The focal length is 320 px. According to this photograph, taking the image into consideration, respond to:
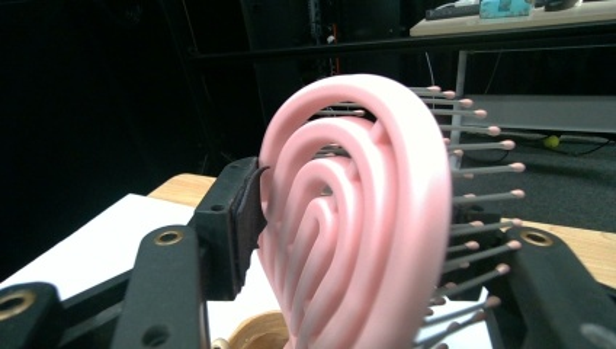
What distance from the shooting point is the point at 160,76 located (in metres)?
1.319

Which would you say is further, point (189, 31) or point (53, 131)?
point (189, 31)

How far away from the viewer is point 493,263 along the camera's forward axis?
0.228ft

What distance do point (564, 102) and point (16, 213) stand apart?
6.710 feet

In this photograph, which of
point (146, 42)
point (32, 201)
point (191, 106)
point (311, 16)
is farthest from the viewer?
point (311, 16)

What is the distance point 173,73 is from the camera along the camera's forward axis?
1303 millimetres

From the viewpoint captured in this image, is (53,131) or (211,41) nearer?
(53,131)

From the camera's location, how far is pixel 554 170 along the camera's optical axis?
1527 mm

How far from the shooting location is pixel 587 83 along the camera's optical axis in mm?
1233

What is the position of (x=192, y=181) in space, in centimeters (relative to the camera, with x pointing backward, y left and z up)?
(-55.0, 20.0, -1.2)

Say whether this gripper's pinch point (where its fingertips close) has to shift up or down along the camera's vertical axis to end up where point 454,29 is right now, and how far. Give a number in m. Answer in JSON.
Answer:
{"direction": "up", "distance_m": 0.437}

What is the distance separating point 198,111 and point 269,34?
0.458 meters

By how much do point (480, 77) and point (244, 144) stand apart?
1105 millimetres

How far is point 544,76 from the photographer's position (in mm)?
1292

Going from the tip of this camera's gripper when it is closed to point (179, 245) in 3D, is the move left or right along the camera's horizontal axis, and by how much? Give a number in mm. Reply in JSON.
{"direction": "left", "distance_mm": 37}

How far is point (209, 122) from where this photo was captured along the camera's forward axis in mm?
1424

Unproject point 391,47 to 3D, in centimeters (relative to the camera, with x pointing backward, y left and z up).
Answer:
(-90.5, -24.2, 36.5)

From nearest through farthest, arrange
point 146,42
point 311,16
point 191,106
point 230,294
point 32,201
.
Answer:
point 230,294
point 32,201
point 146,42
point 191,106
point 311,16

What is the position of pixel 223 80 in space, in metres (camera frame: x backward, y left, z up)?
(-1.333, 0.357, 0.396)

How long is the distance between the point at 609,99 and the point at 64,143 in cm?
201.5

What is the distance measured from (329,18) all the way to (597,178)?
1544 mm

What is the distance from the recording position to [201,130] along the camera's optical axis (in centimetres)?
142.5

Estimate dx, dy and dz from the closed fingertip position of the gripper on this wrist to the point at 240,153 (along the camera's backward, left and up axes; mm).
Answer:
(-1416, 333, 107)

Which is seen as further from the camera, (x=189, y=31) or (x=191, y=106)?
(x=191, y=106)

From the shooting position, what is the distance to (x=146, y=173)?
1.362m

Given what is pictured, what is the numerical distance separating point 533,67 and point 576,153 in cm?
65.2

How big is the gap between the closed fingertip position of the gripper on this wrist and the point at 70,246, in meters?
0.445
